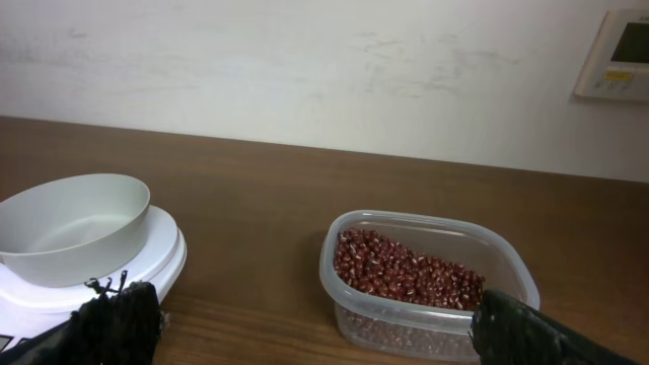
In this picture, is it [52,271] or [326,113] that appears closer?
[52,271]

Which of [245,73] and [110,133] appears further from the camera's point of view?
[110,133]

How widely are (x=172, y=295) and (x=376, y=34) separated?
46.7cm

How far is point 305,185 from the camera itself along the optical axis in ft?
1.651

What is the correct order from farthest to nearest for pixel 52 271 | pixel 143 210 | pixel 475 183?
pixel 475 183 > pixel 143 210 > pixel 52 271

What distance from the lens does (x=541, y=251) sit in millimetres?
388

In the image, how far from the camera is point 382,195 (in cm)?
48.7

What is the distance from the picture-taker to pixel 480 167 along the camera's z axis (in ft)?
1.928

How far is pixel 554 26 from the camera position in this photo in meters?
0.488

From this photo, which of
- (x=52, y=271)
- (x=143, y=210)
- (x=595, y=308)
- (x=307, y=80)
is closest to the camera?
(x=52, y=271)

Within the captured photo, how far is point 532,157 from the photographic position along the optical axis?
0.586 meters

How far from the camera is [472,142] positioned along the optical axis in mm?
588

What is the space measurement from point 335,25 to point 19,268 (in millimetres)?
494

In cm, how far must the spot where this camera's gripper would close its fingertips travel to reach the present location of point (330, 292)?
14.6

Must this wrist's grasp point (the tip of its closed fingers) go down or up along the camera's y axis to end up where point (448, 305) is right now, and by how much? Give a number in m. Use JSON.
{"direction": "down", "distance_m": 0.060}

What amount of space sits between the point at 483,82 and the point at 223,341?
528 millimetres

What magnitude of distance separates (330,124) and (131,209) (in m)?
0.373

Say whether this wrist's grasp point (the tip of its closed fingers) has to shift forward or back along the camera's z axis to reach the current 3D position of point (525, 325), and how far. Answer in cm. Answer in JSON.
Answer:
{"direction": "back", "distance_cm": 2.2}

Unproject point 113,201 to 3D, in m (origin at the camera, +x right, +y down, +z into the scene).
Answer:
(-0.213, 0.020, 0.333)

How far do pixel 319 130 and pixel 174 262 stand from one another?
1.234ft

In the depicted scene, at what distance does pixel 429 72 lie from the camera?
0.543 m

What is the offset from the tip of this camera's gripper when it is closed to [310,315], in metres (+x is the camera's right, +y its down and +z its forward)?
(-0.010, 0.086, 0.201)

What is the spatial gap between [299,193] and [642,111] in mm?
564

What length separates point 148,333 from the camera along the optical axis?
0.289ft

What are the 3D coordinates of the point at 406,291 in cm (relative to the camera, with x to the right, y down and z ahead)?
(6.5, 8.5, 25.3)

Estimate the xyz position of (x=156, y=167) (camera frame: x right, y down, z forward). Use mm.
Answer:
(-265, -22, 527)

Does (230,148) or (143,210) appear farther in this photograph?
(230,148)
